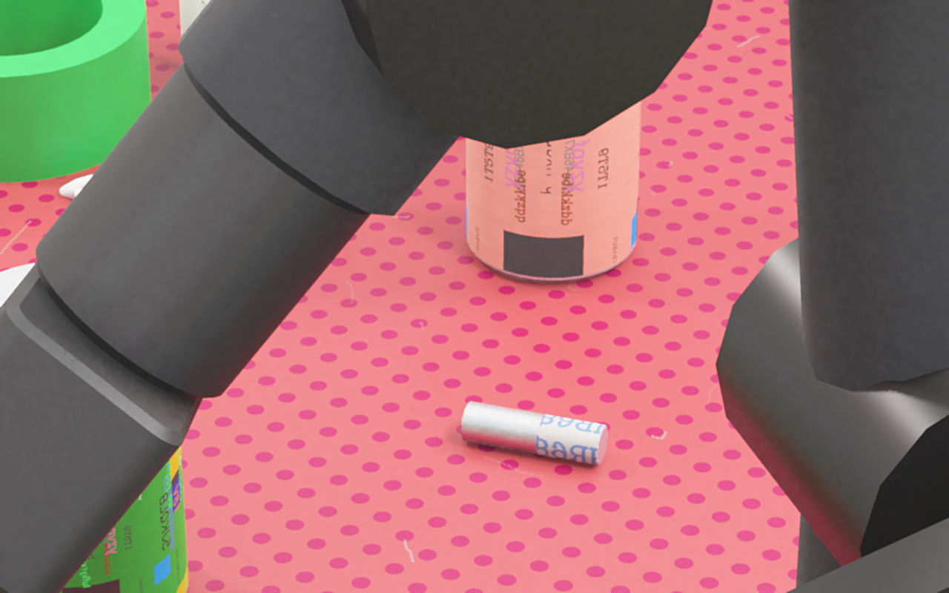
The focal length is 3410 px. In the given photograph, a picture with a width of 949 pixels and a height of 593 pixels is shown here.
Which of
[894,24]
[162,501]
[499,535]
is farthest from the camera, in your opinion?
[499,535]

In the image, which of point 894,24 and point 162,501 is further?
point 162,501

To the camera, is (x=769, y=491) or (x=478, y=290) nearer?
(x=769, y=491)

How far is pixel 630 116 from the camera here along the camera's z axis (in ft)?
4.183

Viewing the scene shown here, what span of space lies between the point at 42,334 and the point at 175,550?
351 mm

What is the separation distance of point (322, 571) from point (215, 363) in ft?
1.193

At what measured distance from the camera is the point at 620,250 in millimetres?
1301

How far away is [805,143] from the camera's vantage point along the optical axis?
853 mm

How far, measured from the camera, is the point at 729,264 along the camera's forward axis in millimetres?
1312

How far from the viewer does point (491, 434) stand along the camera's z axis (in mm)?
1198

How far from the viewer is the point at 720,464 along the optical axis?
1.197 m

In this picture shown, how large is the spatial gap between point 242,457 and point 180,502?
97mm

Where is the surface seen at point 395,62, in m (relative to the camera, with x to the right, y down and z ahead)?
(-0.017, -0.051, 0.739)

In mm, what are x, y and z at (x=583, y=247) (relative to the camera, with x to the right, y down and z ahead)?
(41, -18, 1289)

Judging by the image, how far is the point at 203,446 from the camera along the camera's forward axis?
120.6 centimetres

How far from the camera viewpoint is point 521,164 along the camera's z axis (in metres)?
1.270

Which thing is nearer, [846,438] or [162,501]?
[846,438]

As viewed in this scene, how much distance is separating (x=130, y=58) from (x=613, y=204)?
0.218 metres

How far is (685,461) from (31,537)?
0.460 m

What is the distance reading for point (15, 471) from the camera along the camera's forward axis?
2.524 feet

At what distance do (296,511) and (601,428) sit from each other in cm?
11.1

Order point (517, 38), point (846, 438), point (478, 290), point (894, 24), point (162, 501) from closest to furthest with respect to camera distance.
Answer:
point (517, 38), point (894, 24), point (846, 438), point (162, 501), point (478, 290)

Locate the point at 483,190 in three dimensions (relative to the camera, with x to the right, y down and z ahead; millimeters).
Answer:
(3, -40, 1289)
